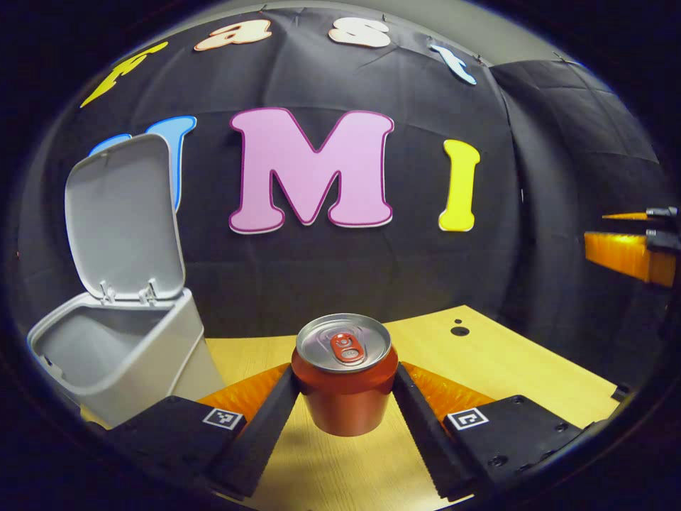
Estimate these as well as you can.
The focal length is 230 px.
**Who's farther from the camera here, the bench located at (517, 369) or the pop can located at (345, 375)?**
The bench

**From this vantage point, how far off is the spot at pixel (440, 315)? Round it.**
0.68m

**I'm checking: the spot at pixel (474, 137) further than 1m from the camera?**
No

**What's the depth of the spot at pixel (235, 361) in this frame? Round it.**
0.47m

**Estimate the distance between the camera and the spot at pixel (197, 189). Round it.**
0.39m

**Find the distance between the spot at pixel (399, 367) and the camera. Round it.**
0.12m

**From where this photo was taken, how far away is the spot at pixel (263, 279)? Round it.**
0.50m

